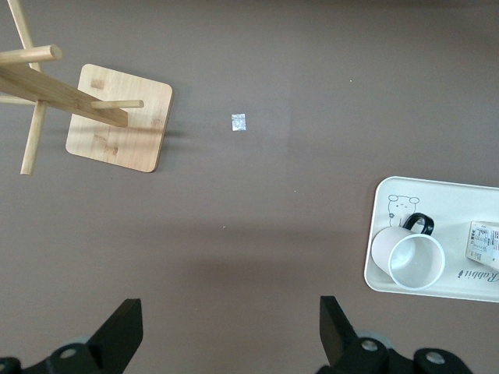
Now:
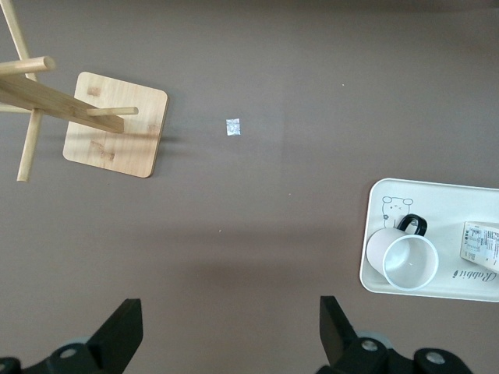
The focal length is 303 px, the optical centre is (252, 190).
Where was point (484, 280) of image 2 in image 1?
[489, 280]
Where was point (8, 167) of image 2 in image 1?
[10, 159]
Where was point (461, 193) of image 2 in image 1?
[468, 192]
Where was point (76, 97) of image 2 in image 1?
[79, 89]
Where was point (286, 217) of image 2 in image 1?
[291, 214]
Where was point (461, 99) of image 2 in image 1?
[470, 97]
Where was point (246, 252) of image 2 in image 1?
[250, 249]
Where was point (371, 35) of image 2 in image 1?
[380, 30]
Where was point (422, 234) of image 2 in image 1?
[429, 233]
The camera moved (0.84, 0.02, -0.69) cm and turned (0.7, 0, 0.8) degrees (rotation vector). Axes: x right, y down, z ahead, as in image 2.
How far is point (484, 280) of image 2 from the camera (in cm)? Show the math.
Match in image 1: (489, 280)
Lens distortion: small
Corrected for the turn = (489, 280) rotated by (-0.7, 0, -0.8) degrees = (491, 281)
Parallax in x = 491 − 484 = 7 px, too small to triangulate
Depth ≈ 59.1 cm
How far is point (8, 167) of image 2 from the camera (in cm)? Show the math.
Match in image 1: (10, 159)
Lens distortion: small
Corrected for the turn = (10, 159) rotated by (-0.7, 0, -0.8) degrees = (10, 166)
Parallax in x = 10 − 8 = 2 px, too small to triangulate
Depth ≈ 54.7 cm
